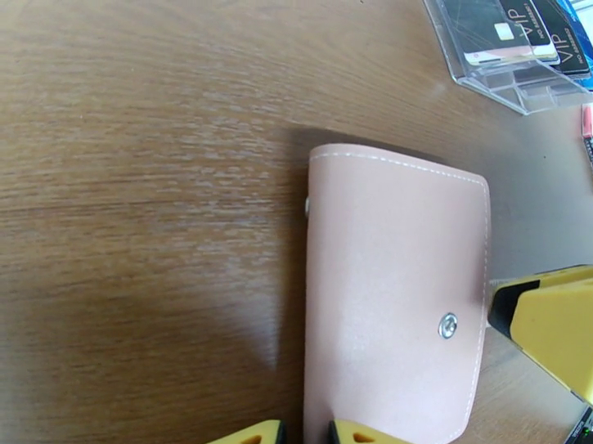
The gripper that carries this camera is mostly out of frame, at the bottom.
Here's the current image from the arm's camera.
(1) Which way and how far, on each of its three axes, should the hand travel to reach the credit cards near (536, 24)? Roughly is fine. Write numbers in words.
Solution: right by eleven centimetres, up by fourteen centimetres, forward by ten centimetres
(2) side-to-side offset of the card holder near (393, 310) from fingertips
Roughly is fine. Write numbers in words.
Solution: right by two centimetres
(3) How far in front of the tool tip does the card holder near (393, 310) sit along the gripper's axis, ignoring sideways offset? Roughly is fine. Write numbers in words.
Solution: two centimetres
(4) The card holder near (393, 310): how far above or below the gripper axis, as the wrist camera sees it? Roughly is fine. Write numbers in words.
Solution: up by three centimetres
